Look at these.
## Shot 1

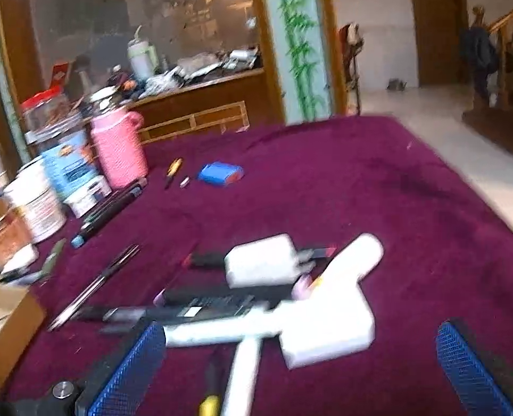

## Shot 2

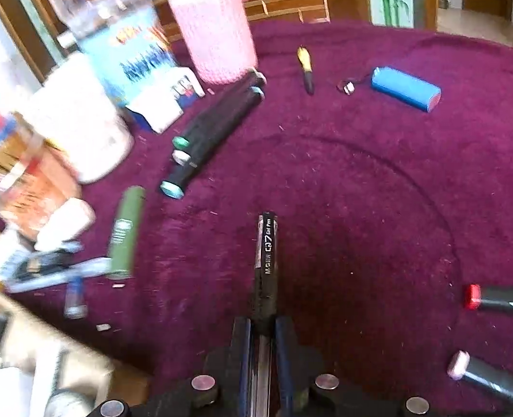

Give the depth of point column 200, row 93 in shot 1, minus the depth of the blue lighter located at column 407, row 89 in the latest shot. 0.954 m
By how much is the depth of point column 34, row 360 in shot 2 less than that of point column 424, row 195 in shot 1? 0.186 m
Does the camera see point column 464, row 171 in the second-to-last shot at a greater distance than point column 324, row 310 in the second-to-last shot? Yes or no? Yes
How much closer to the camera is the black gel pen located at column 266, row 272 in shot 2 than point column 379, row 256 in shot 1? 0.123 m
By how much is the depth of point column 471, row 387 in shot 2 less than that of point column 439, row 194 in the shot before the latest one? 0.230 m
